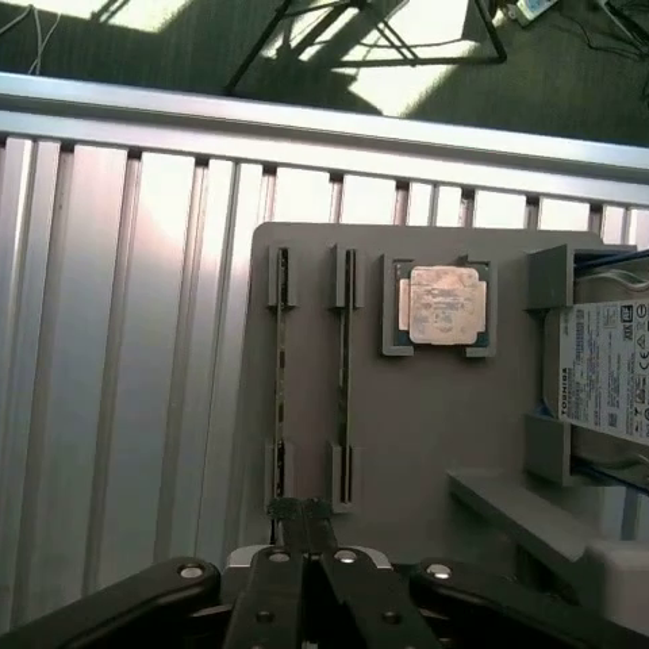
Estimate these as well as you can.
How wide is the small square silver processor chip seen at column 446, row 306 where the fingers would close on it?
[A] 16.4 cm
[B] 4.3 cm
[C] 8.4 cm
[B]
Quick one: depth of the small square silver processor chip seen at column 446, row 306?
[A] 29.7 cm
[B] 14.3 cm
[A]
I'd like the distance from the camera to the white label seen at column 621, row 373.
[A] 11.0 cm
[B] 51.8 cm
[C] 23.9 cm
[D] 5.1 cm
[C]
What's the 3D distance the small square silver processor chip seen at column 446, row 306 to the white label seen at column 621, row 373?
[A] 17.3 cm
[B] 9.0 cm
[B]
